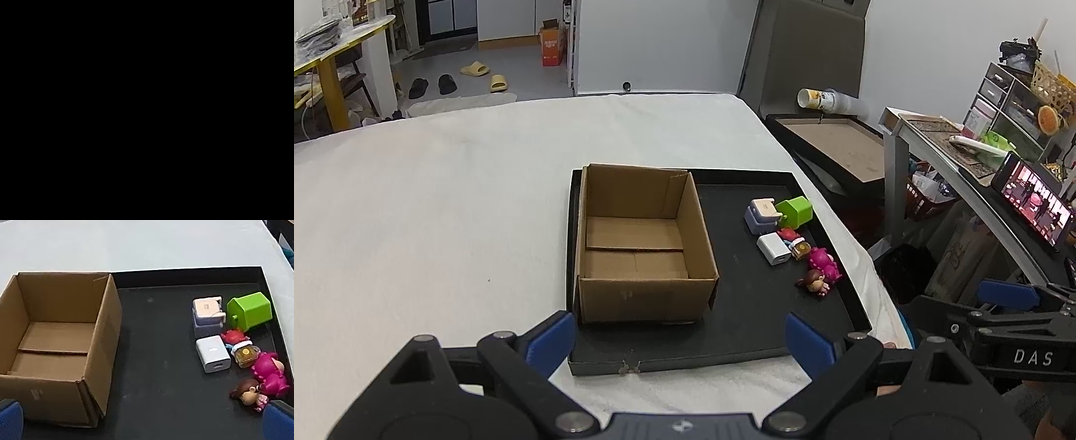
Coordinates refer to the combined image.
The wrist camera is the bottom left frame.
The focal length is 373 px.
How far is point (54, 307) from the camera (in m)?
0.58
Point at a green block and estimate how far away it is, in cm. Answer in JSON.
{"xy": [251, 310], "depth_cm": 51.1}
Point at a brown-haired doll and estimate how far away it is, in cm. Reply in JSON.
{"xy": [249, 394], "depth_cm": 42.9}
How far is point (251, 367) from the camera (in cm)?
49.5
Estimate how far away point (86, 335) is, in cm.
56.1
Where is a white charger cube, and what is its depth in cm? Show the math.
Position in the image: (212, 354)
Edges: (207, 337), (218, 371)
Span in pixels = √((218 - 207)² + (371 - 337)²) = 36 px
Actual span ≈ 5.1 cm
Distance = focal length × actual span / span in pixels = 373 × 5.1 / 36 = 52.8 cm
